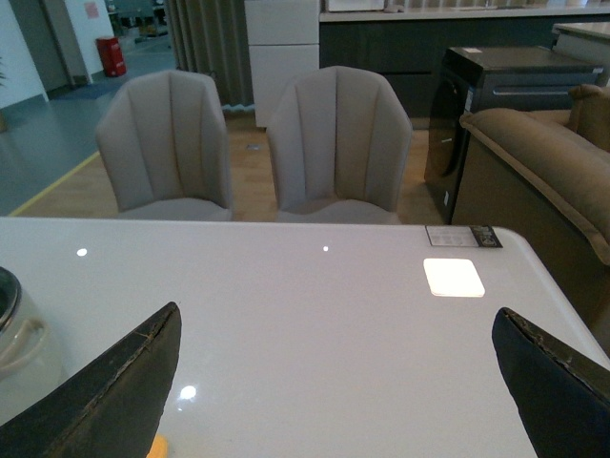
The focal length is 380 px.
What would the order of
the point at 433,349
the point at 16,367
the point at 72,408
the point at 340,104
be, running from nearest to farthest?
the point at 72,408
the point at 16,367
the point at 433,349
the point at 340,104

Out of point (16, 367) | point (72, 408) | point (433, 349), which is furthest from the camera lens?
point (433, 349)

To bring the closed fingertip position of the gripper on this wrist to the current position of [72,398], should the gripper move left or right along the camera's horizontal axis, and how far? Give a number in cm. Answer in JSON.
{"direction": "left", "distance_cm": 4.9}

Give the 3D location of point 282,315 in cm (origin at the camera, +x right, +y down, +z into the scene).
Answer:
(-3.5, 12.9, 59.9)

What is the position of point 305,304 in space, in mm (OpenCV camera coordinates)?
(1, 116, 620)

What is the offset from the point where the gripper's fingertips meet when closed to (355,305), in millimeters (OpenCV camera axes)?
(75, 95, 516)

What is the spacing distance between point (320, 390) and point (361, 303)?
0.583ft

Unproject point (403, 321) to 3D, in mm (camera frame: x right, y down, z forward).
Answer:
(152, 136, 587)

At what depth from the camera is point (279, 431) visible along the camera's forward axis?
43.6 centimetres

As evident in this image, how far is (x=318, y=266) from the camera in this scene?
705 mm

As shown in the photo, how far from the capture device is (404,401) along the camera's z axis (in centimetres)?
46.9

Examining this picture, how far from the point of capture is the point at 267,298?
24.99 inches

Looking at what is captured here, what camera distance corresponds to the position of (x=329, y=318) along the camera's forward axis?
59.4cm

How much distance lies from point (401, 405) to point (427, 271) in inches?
11.20

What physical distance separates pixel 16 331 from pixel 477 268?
68.7cm

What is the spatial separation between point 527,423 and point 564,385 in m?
0.02

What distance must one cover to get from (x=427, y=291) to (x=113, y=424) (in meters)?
0.63

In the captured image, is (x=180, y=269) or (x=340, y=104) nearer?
(x=180, y=269)

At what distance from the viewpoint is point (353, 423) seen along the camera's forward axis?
1.463ft

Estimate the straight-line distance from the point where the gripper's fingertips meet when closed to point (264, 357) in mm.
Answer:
458

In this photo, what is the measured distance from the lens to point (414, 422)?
44.6 cm

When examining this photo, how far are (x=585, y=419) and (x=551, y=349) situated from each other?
1.4 centimetres

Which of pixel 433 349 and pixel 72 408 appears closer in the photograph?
pixel 72 408

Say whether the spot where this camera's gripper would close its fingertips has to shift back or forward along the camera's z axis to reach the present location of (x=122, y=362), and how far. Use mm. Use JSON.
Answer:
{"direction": "back", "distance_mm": 25}

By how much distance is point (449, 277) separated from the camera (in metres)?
0.68

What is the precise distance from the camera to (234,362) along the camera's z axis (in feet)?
1.71
